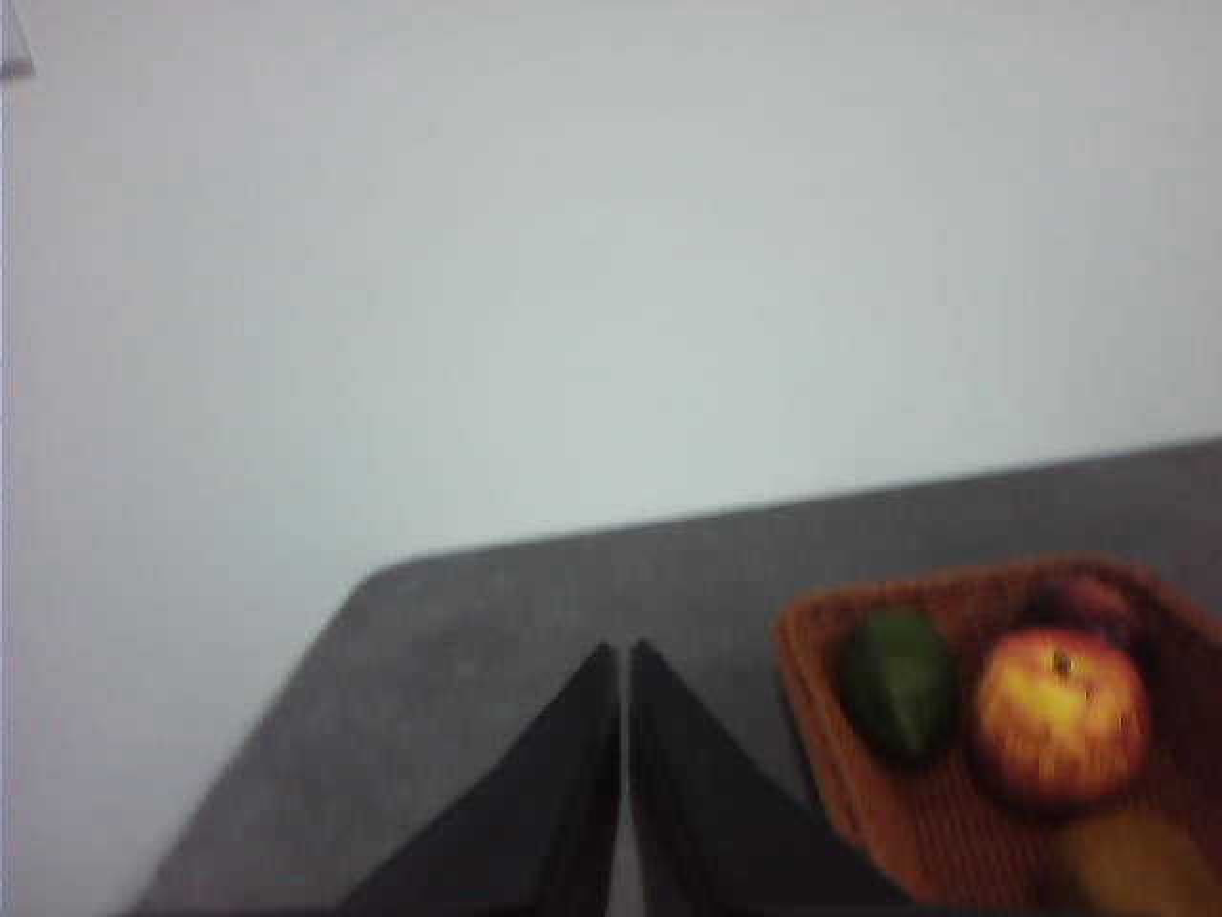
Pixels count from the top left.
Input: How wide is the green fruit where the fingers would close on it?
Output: 5.4 cm
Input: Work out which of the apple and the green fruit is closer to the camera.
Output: The apple
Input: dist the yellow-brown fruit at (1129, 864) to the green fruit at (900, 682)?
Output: 12.7 cm
